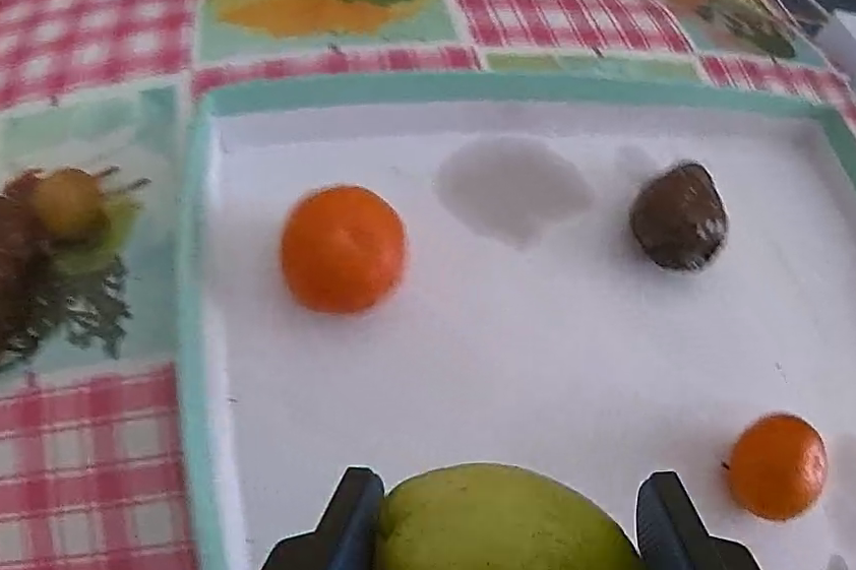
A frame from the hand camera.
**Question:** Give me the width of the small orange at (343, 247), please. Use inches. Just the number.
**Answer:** 1.5

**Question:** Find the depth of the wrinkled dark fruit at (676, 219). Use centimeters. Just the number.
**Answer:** 21.1

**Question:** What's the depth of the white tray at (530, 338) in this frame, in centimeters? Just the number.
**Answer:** 20.9

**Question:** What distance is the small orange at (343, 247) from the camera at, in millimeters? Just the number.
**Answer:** 172

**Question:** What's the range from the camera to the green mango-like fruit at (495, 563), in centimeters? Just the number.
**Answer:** 9.4

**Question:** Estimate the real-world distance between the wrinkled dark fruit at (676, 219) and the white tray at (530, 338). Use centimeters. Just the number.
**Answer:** 6.6

